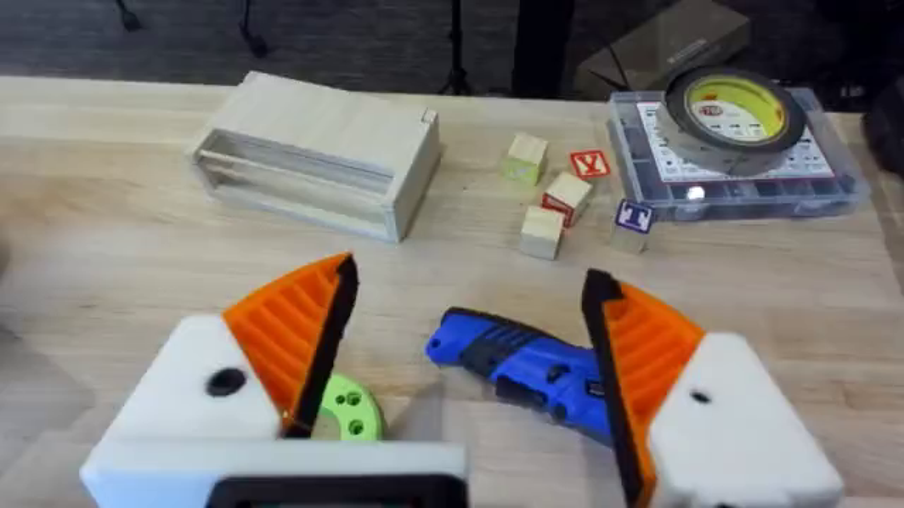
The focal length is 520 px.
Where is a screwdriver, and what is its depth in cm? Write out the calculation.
Pixel: (523, 370)
Edge pixels: (515, 403), (546, 333)
Size in the image = sqrt((546 - 515)^2 + (403 - 333)^2) = 77 px
Actual size ≈ 5.1 cm
Distance from the camera = focal length * actual size / size in the image = 520 * 5.1 / 77 = 34.4 cm
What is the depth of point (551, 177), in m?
0.477
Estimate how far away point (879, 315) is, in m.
0.400
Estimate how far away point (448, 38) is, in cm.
201.9
